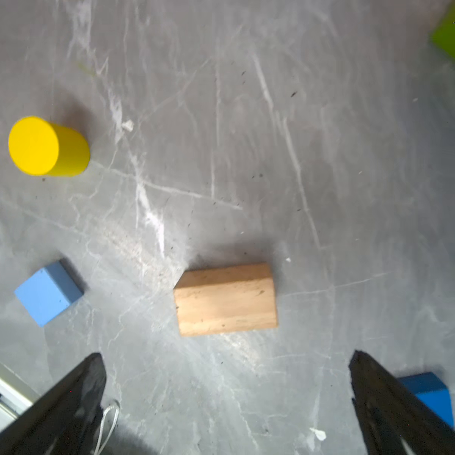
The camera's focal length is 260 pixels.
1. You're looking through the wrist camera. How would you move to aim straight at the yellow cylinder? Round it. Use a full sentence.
To aim the arm at the yellow cylinder, jog it 10 cm to the left and 6 cm up.
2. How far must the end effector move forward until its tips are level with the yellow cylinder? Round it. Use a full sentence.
Looking down the gripper's axis, the fingertips are behind the yellow cylinder by 9 cm.
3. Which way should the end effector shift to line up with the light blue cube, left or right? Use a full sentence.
From the hand's current position, the light blue cube is to the left.
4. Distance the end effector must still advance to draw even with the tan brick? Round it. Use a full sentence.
The tan brick lies ahead of the gripper tips, along the gripper axis, by 5 cm.
